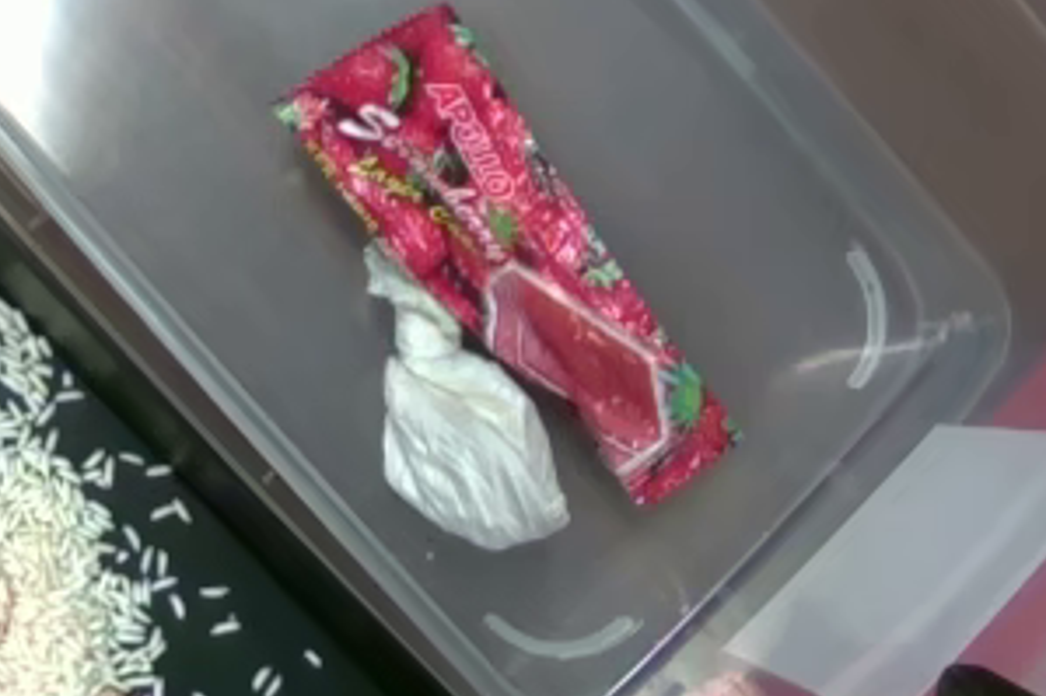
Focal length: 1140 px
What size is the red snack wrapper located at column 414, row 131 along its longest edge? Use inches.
5.3 in

